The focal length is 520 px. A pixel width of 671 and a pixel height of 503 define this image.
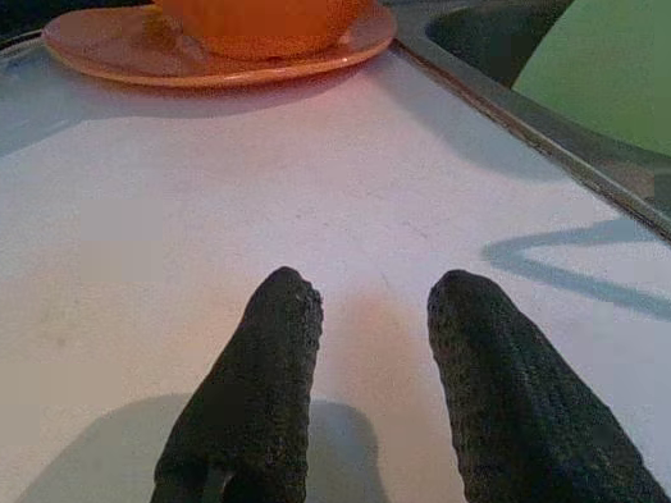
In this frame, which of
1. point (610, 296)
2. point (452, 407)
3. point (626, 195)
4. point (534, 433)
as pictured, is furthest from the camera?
point (626, 195)

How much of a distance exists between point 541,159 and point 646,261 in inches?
2.65

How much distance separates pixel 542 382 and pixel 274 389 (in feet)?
0.114

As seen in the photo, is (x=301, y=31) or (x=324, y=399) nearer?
(x=324, y=399)

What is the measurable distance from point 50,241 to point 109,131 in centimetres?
9.0

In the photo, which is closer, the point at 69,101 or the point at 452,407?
the point at 452,407

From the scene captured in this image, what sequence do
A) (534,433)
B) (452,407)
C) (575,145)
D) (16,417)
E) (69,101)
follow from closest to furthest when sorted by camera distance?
(534,433) → (452,407) → (16,417) → (575,145) → (69,101)

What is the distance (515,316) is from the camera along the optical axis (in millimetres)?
79

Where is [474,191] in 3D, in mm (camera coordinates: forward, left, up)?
(194, -52, 22)

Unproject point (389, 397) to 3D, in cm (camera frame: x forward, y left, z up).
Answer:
(12.0, -1.3, -3.4)

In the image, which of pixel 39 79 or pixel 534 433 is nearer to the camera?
pixel 534 433

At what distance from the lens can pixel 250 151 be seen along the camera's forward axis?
0.746 feet

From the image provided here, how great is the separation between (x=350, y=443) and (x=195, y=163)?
15.0 cm

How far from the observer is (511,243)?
16.7 cm

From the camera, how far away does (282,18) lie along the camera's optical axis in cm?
27.1

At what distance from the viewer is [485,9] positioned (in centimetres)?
45.3

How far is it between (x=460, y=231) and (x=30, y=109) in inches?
9.35

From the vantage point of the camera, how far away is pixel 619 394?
0.118 meters

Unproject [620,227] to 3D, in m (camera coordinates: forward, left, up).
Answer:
(0.171, -0.094, 0.008)

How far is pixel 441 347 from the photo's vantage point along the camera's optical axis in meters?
0.093

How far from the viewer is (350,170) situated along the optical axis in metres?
0.210

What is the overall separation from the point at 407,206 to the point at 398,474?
0.104m

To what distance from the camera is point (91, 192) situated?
0.204m
